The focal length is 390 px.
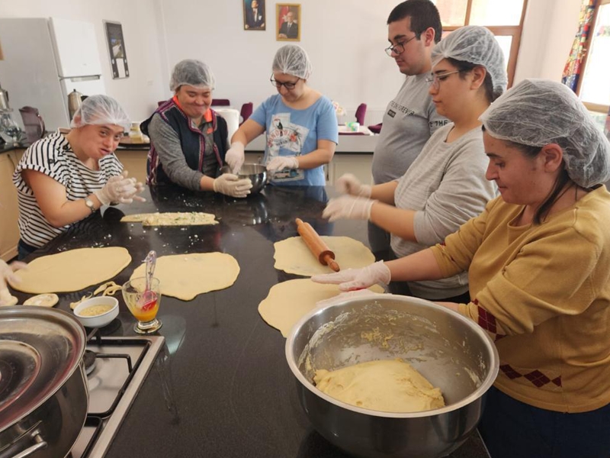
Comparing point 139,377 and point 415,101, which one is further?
point 415,101

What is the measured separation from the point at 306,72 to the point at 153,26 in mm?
5193

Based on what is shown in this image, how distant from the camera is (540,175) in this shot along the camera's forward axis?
2.87ft

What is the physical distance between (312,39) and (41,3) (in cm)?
380

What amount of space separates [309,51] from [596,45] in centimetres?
384

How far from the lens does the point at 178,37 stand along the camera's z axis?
253 inches

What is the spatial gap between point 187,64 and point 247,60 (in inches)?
188

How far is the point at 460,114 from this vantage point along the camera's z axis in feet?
4.27

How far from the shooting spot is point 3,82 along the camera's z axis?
348 cm

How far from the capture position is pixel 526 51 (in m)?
5.96

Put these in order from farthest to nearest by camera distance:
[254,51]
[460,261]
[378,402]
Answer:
1. [254,51]
2. [460,261]
3. [378,402]

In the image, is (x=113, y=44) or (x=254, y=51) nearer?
(x=113, y=44)

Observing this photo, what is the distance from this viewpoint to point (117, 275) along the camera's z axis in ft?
4.47

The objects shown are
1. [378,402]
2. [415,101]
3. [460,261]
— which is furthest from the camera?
[415,101]

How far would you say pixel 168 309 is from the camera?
118 cm

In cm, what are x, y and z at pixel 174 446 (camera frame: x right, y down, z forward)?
(-25, 41, 74)

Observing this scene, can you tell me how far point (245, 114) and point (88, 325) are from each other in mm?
5431

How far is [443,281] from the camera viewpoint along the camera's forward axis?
1.37 m

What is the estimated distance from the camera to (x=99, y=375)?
916 millimetres

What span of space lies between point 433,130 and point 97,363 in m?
1.64

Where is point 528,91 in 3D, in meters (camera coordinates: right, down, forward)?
(0.49, -0.30, 0.87)

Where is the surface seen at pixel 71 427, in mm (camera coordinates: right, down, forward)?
(-359, 304, 605)

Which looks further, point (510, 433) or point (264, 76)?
point (264, 76)
